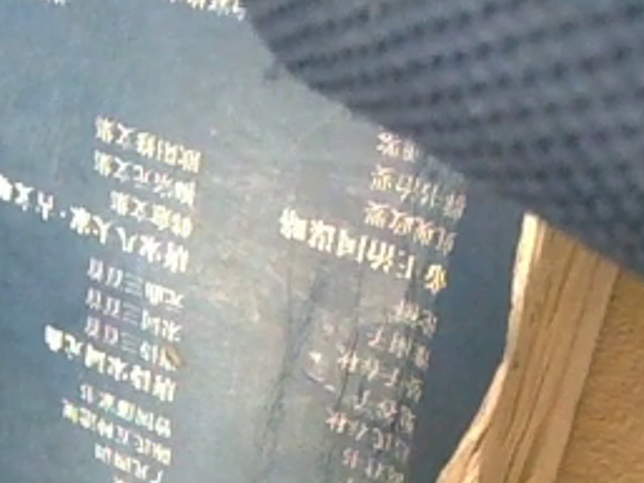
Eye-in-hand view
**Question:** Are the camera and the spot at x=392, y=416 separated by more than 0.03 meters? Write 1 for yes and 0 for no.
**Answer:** 1

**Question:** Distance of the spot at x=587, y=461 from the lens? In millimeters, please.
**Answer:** 85 millimeters

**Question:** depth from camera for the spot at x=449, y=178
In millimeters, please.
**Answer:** 75 millimeters

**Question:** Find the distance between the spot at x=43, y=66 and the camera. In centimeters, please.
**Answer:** 9.4 centimeters

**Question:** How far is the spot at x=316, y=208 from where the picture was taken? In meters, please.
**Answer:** 0.082 meters

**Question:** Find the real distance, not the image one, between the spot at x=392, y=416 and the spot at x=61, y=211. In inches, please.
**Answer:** 1.5 inches

